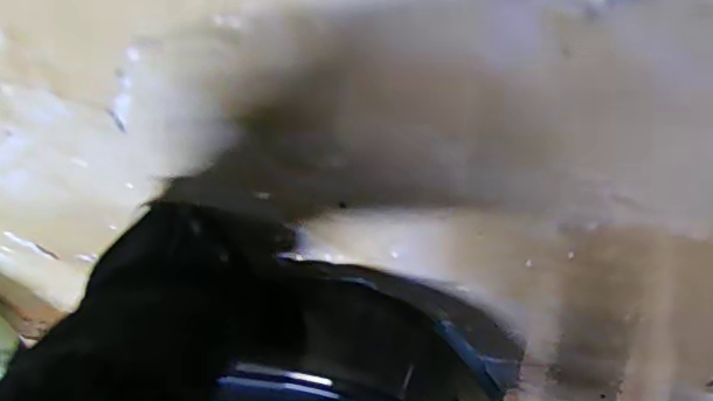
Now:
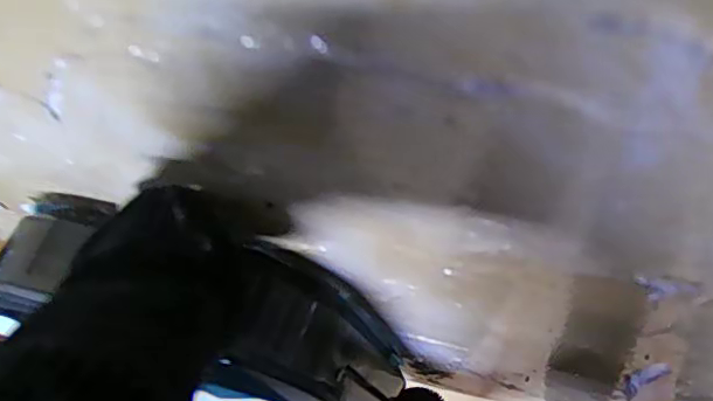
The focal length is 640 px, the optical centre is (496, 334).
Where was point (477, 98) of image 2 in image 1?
[602, 14]
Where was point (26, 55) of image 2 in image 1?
[97, 50]
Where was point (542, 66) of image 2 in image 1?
out of view
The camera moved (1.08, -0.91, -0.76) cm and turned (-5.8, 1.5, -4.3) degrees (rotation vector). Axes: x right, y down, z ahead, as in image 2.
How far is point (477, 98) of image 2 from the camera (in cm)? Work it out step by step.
In image 1: (602, 14)
Lens distortion: small
Without the rotation = (602, 14) rotated by (5.8, -1.5, 4.3) degrees = (618, -61)
Shift in y = -61 − 98 = -159 px
Pixels from centre = -61 − 334 = -395 px
Depth = (focal length × move down − pixels from centre × move ahead) / shift = (640 × (-0.91) − (-395) × (-0.76)) / (-159) = (-582.4 − 300.2) / (-159) = -882.6 / (-159) = 5.6 cm
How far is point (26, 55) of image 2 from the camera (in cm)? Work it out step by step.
In image 1: (97, 50)
Lens distortion: small
Without the rotation = (97, 50) rotated by (5.8, -1.5, 4.3) degrees = (77, -70)
Shift in y = -70 − 55 = -125 px
Pixels from centre = -70 − 334 = -404 px
Depth = (focal length × move down − pixels from centre × move ahead) / shift = (640 × (-0.91) − (-404) × (-0.76)) / (-125) = (-582.4 − 307.04) / (-125) = -889.44 / (-125) = 7.1 cm
